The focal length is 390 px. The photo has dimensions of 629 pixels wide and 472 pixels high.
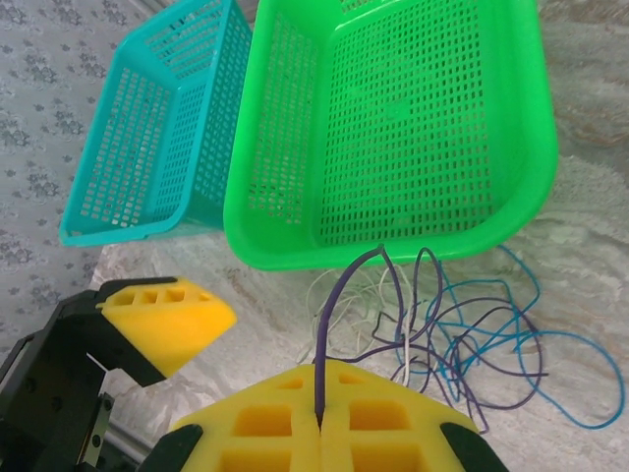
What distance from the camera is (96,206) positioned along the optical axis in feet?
1.788

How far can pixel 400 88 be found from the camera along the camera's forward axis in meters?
0.409

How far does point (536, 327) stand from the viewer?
27.9 centimetres

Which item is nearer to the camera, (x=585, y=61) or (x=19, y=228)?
(x=585, y=61)

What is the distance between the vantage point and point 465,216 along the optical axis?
32.9cm

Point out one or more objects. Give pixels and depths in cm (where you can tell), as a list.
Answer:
- green basket (413, 118): 38.6 cm
- purple cable (325, 320)

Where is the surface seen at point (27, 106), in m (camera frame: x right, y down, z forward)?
(-0.456, -0.205, 0.600)

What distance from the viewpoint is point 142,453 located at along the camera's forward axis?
452 mm

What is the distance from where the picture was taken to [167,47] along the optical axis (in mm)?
595

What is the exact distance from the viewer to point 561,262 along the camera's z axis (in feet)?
0.930

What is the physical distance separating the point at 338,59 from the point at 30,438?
0.460 meters

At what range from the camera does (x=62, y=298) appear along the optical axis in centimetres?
65.9

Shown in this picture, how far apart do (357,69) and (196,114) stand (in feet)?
0.937

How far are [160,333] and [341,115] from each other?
327mm

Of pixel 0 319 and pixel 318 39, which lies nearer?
pixel 318 39

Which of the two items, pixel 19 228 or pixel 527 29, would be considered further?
pixel 19 228

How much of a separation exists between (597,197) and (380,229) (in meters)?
0.172

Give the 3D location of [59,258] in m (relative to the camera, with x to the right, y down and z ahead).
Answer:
(-0.439, 0.037, 0.651)
